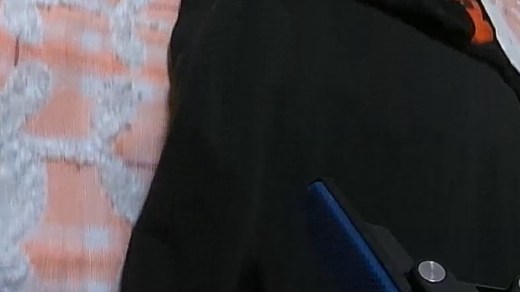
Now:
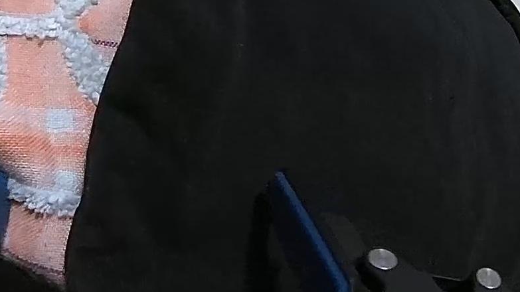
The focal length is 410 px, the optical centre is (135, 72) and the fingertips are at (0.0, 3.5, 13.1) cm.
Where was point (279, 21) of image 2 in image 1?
[296, 138]
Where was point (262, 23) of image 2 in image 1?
[282, 143]
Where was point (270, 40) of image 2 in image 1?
[288, 157]
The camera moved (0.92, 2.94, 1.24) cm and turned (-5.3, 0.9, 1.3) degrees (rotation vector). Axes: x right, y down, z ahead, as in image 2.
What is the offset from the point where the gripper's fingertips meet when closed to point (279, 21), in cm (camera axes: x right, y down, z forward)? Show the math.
Match in image 1: (296, 138)
Lens distortion: too large to triangulate
Depth by eye: about 14.1 cm
Right of the camera: about 5.2 cm
Down from the camera: about -1.8 cm
From the fingertips = (right, down, depth) - fingertips = (5.2, -1.8, 14.1) - (0.0, 3.5, 13.1) = (5.2, -5.3, 1.0) cm
Would closing now pinch that exact spot? no
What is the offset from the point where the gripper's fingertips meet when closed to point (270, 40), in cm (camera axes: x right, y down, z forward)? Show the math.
Match in image 1: (288, 157)
Lens distortion: too large to triangulate
Depth by eye: about 13.6 cm
Right of the camera: about 4.7 cm
Down from the camera: about -1.1 cm
From the fingertips = (right, down, depth) - fingertips = (4.7, -1.1, 13.6) - (0.0, 3.5, 13.1) = (4.7, -4.6, 0.5) cm
Would closing now pinch that exact spot? no
